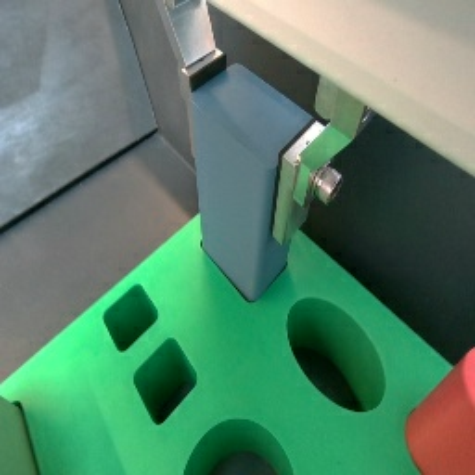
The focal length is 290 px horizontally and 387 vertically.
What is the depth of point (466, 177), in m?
0.142
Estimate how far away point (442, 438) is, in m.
0.110
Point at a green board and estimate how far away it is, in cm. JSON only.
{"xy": [171, 372], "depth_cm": 18.2}
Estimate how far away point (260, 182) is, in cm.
11.6
